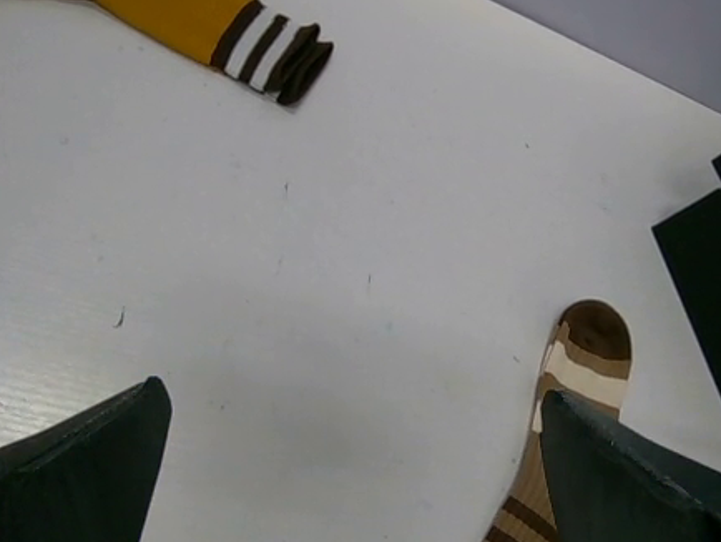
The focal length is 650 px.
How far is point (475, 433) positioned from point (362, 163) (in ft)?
0.702

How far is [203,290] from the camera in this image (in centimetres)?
41.5

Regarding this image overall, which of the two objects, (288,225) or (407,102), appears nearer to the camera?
(288,225)

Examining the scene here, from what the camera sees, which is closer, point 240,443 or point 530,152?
point 240,443

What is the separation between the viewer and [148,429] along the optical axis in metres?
0.136

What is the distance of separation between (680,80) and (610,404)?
365 mm

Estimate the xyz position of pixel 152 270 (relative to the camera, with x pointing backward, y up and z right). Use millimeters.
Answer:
(-407, 0, -129)

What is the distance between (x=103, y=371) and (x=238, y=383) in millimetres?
78

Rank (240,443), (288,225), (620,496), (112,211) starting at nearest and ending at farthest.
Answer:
(620,496) → (240,443) → (112,211) → (288,225)

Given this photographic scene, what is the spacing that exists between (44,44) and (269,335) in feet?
0.788

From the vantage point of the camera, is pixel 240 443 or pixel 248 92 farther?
pixel 248 92

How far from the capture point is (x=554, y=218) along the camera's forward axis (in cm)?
54.7

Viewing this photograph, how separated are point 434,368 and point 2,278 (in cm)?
27.5

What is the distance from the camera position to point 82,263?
394 mm

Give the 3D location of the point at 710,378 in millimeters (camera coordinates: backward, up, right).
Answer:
(-547, -93, 303)

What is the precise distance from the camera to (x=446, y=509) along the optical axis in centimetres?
41.7

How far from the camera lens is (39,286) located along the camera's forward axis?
380 mm

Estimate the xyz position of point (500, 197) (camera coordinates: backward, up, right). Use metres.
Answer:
(-0.533, 0.060, 0.115)

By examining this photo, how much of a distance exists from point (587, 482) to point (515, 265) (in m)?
0.411

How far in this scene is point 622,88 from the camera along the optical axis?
64.2cm

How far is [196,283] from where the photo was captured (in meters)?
0.415

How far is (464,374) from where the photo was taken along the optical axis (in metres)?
0.460

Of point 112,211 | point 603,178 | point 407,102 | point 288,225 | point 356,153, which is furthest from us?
point 603,178
